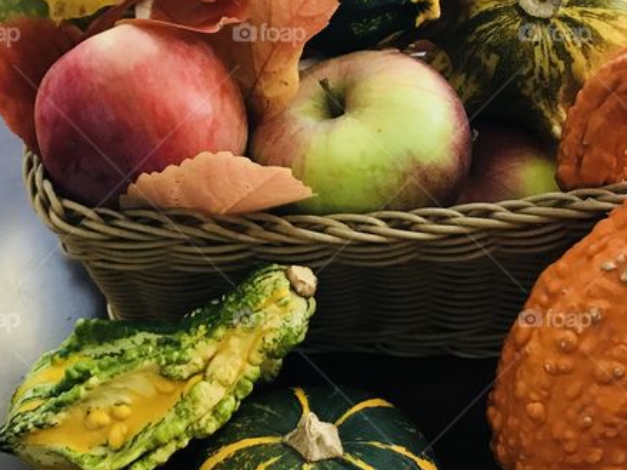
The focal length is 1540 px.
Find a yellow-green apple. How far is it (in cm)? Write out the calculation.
Location: (369, 136)
Endpoints: (252, 136), (469, 133)
Apparent size = √((469 − 252)² + (136 − 133)²) = 217 px
Physical size ≈ 7.9 cm
Depth = focal length × physical size / apparent size = 1540 × 7.9 / 217 = 56.1 cm
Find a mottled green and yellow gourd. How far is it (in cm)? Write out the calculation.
Location: (152, 383)
Endpoints: (9, 452), (314, 289)
Apparent size = √((314 − 9)² + (452 − 289)²) = 346 px
Physical size ≈ 11.8 cm
Depth = focal length × physical size / apparent size = 1540 × 11.8 / 346 = 52.5 cm
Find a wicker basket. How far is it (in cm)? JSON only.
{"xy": [349, 260], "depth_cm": 54.8}
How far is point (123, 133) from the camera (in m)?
0.543
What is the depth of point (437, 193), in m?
0.557
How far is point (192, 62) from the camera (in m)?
0.556
